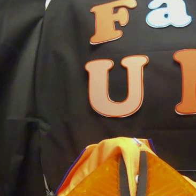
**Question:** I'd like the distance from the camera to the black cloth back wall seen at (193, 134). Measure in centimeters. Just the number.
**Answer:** 68.1

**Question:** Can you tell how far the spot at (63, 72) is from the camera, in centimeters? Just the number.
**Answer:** 98.5

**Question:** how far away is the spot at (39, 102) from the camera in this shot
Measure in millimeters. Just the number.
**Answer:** 924

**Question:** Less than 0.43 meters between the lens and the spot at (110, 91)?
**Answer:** No

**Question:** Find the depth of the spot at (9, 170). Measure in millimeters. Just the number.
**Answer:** 745

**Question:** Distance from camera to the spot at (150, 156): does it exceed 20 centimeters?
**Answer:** No

